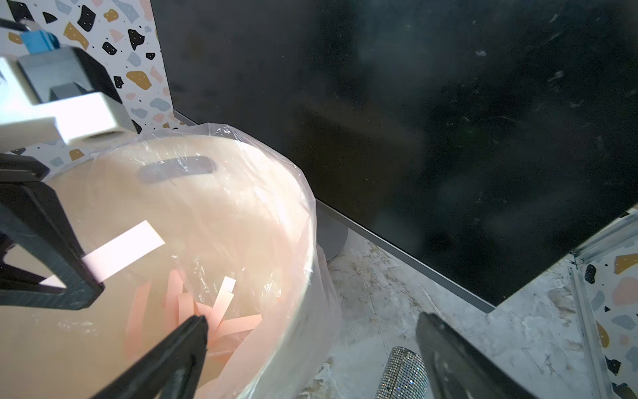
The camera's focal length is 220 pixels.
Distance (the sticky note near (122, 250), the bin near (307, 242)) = 5 inches
